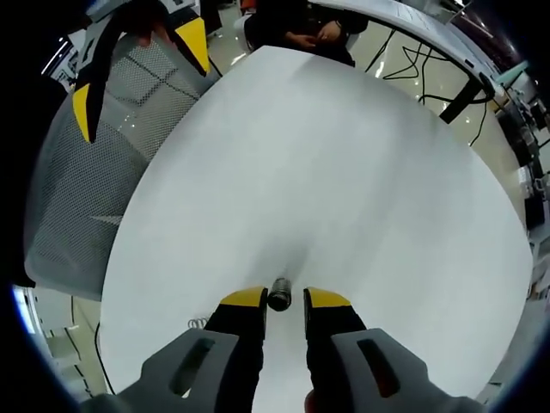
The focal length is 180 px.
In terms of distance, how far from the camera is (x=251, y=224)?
17.3 cm

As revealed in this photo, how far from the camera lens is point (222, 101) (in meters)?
0.212

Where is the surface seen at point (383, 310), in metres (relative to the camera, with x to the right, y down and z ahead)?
(0.107, 0.105, 0.149)

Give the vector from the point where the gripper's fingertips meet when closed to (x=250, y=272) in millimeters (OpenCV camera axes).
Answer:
(-34, -3, 38)

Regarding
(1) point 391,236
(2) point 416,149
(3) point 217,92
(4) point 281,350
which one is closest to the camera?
(4) point 281,350

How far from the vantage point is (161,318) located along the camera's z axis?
15.1 centimetres

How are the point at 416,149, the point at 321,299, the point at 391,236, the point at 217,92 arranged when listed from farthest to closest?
the point at 217,92 → the point at 416,149 → the point at 391,236 → the point at 321,299

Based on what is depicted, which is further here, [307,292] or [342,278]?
[342,278]

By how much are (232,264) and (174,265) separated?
0.228ft

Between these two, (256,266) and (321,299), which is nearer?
(321,299)

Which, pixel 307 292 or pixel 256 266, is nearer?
pixel 307 292

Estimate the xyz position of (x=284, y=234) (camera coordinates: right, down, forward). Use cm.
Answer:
(0.3, 2.3, 17.0)

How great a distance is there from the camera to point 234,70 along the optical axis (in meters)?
0.231

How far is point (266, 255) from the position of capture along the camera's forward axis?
6.55 inches

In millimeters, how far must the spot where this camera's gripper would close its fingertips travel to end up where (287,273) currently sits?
37

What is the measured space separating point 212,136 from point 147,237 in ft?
0.480

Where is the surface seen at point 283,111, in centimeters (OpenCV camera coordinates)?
(0.2, -12.3, 20.3)

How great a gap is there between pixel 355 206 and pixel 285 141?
10.3cm

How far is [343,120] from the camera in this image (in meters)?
0.198

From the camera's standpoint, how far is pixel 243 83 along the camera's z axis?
22.0cm

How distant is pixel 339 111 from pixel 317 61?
0.132 m

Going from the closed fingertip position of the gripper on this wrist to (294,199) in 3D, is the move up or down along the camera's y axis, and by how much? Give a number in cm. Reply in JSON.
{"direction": "up", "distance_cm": 7.3}

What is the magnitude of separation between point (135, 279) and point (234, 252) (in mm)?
146

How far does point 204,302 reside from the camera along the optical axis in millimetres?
157

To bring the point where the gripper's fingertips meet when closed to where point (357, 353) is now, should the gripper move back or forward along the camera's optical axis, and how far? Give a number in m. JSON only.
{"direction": "back", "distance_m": 0.082}

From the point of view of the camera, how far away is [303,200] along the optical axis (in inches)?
6.96

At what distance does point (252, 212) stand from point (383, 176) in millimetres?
149
